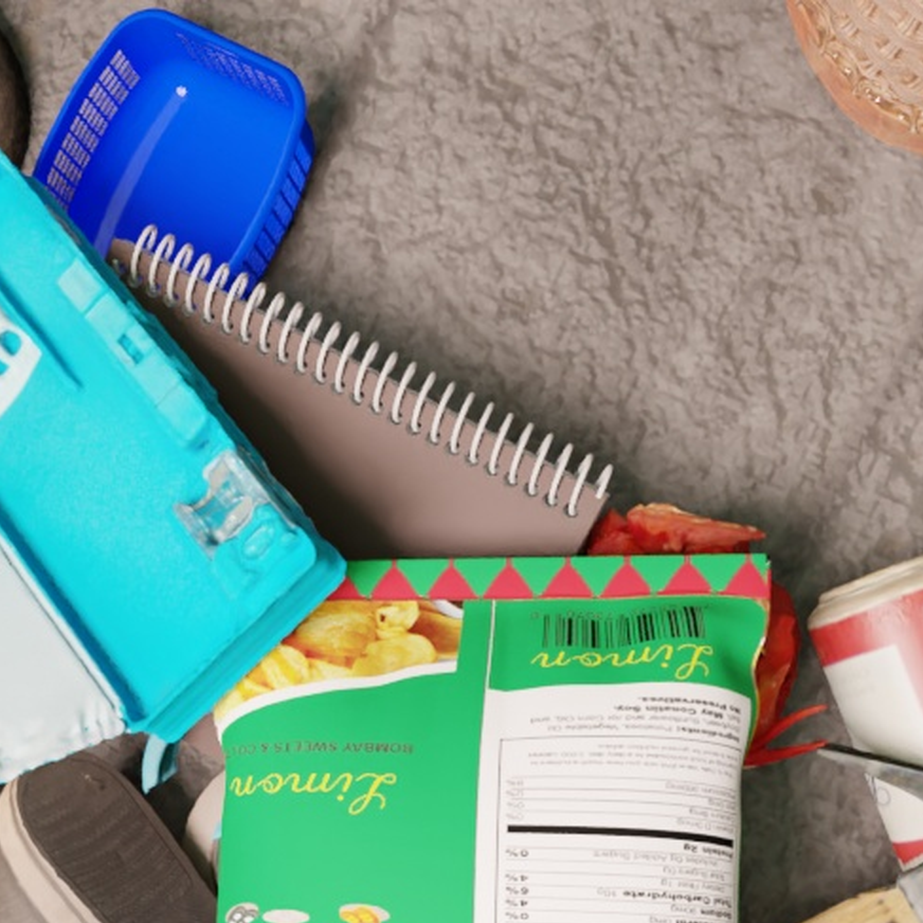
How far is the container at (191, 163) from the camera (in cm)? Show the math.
Edge pixels: (62, 104), (296, 213)
Actual size: about 10.5 cm
Size in pixels = sqrt((296 - 62)^2 + (213 - 104)^2) = 258 px
Focal length: about 1740 px
Distance from the camera = focal length * actual size / size in pixels = 1740 * 10.5 / 258 = 70.8 cm
